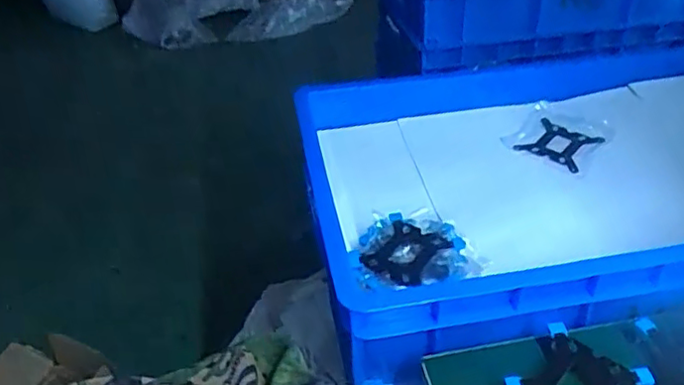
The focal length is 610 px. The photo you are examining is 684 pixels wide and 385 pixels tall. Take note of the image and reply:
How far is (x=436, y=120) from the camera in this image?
858 millimetres

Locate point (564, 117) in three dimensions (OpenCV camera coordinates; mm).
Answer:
(318, -107, 875)

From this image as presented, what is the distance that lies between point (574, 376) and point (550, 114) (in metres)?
0.465

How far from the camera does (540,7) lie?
1.184m

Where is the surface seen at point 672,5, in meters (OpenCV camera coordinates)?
(0.662, -0.374, 1.228)

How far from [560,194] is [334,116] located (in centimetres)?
30.4

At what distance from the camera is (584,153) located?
31.25 inches

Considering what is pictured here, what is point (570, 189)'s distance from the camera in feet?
2.463

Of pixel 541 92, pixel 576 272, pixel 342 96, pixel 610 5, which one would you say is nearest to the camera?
pixel 576 272

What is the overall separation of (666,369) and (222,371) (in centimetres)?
35.5

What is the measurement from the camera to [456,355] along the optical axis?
54.2 cm

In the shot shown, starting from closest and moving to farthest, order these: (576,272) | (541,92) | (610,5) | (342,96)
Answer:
(576,272) < (342,96) < (541,92) < (610,5)

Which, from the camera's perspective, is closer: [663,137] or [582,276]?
[582,276]

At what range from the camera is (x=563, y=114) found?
2.867 ft

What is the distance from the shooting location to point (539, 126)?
0.854m

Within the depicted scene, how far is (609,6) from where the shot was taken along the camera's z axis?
1181 millimetres

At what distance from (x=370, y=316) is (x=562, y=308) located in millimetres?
189

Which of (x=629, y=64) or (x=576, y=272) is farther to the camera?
(x=629, y=64)

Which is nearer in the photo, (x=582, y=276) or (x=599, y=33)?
(x=582, y=276)

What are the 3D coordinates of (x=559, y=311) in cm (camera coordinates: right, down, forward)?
(20.3, 11.0, 57.2)

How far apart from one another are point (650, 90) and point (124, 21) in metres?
2.291

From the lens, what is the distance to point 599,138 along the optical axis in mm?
809

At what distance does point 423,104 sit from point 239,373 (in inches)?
21.42
